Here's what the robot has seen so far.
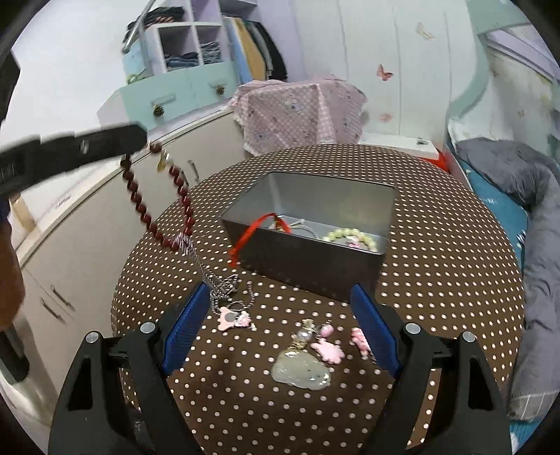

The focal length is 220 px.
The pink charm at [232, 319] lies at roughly 17.2 cm from the camera.
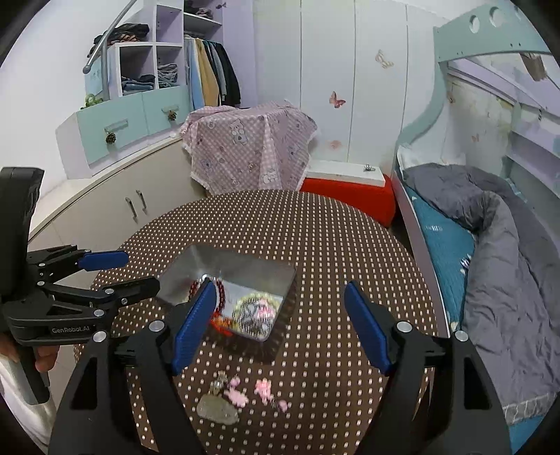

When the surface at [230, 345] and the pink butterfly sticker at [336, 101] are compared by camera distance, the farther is the pink butterfly sticker at [336, 101].
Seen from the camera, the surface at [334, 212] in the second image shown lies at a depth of 41.9 cm.
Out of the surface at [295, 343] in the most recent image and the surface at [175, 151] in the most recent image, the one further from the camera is the surface at [175, 151] in the most recent image.
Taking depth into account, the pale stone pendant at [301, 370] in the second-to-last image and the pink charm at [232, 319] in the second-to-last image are 7.4 cm apart.
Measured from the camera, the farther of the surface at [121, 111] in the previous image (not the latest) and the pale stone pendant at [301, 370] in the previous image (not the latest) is the surface at [121, 111] in the previous image (not the latest).
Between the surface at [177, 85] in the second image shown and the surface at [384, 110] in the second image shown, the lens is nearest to the surface at [177, 85] in the second image shown.
